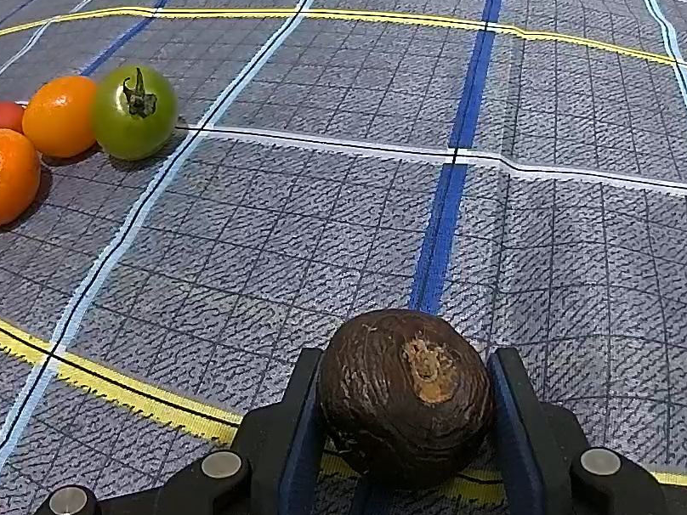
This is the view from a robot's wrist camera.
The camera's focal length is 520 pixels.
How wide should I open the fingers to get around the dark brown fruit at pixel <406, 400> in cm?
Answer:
Just about 3.5 centimeters.
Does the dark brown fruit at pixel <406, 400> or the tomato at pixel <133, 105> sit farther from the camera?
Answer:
It would be the tomato.
